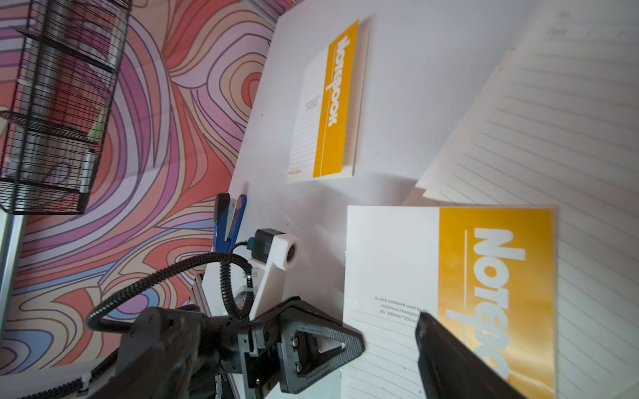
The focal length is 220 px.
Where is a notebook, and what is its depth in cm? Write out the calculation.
Position in the image: (327, 118)
Edges: (319, 179), (335, 39)
Apparent span = √((335 - 319)² + (179 - 39)²) = 141 px
Actual span ≈ 20.5 cm
Distance = focal length · actual span / apparent span = 220 · 20.5 / 141 = 32.0 cm
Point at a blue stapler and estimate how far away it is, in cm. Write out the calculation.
Position in the image: (229, 206)
Edges: (214, 220), (240, 224)
Apparent span = √((240 - 214)² + (224 - 220)²) = 26 px
Actual span ≈ 5.5 cm
Distance = focal length · actual span / apparent span = 220 · 5.5 / 26 = 46.5 cm
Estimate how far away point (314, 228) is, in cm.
31.5
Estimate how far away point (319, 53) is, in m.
0.385
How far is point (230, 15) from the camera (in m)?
0.561
